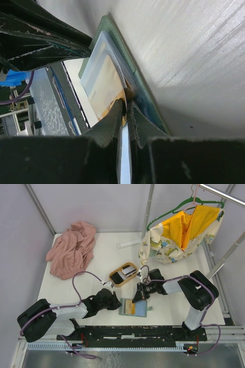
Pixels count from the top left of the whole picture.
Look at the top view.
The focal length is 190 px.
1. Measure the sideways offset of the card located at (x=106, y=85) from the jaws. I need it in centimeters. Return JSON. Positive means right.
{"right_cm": -1.8}
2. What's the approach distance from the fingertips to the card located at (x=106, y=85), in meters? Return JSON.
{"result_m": 0.024}
